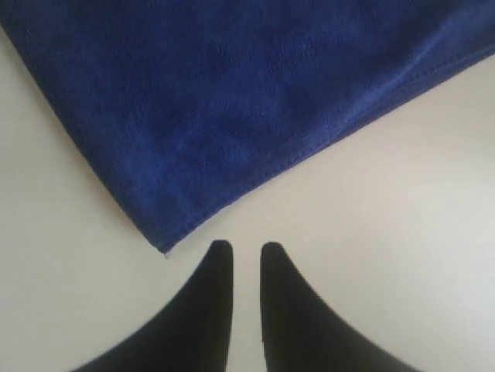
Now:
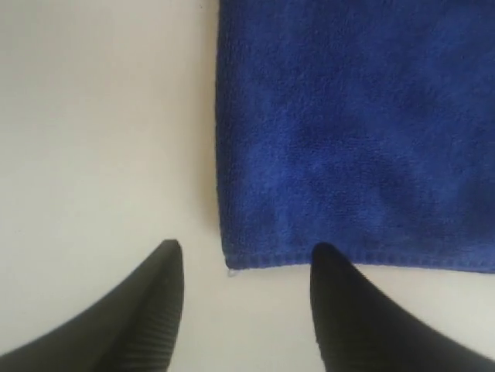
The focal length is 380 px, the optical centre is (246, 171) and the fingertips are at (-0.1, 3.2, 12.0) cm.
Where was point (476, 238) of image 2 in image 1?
[307, 128]
